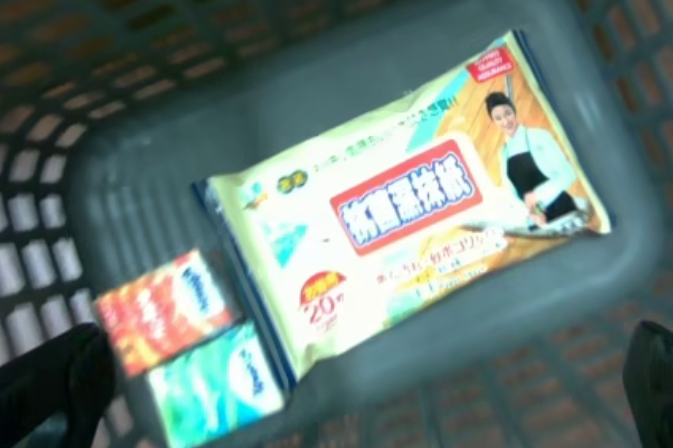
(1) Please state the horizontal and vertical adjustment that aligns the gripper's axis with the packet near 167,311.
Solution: left by 12.3 centimeters, down by 14.4 centimeters
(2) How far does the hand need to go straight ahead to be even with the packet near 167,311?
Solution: 17.1 centimeters
